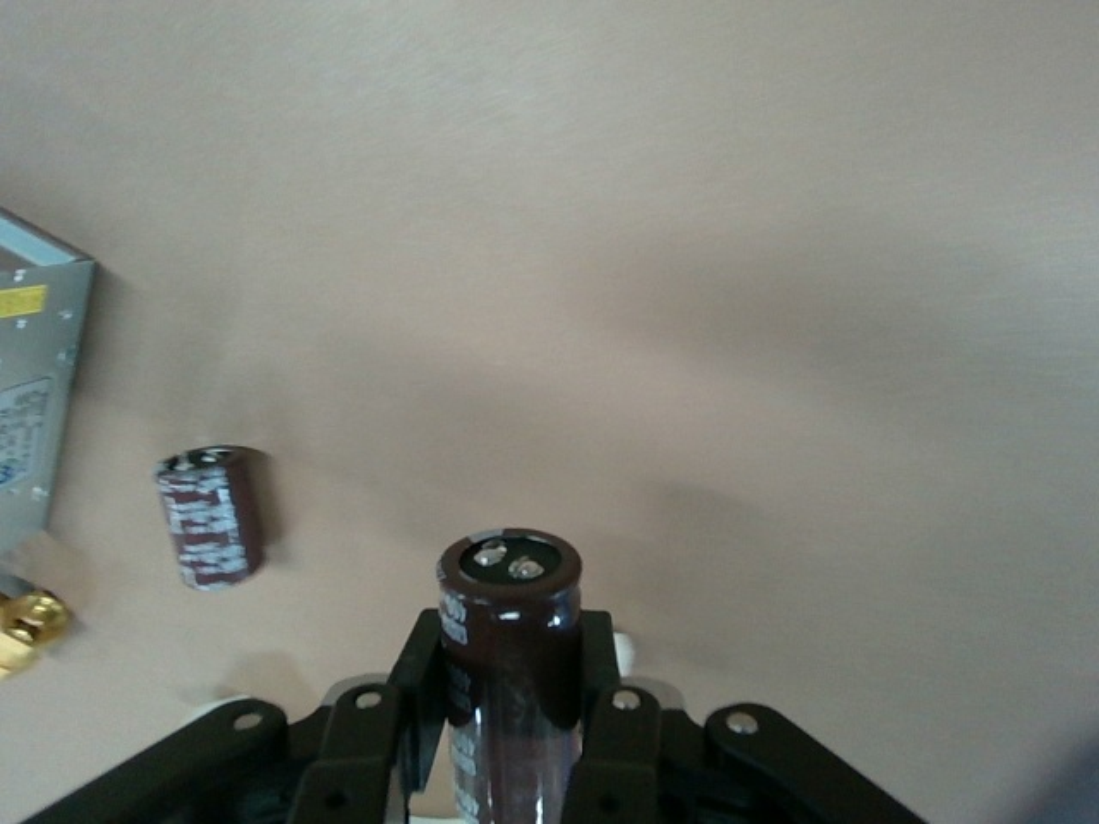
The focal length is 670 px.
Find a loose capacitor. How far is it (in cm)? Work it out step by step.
Position in the image: (212, 517)
Edge pixels: (200, 448), (222, 587)
Span in the image = √((222 - 200)² + (587 - 448)²) = 141 px
Actual span ≈ 5.1 cm
Distance = focal length · actual span / span in the image = 670 · 5.1 / 141 = 24.2 cm
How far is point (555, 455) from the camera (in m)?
0.228
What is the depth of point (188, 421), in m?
0.252
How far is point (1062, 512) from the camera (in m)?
0.203
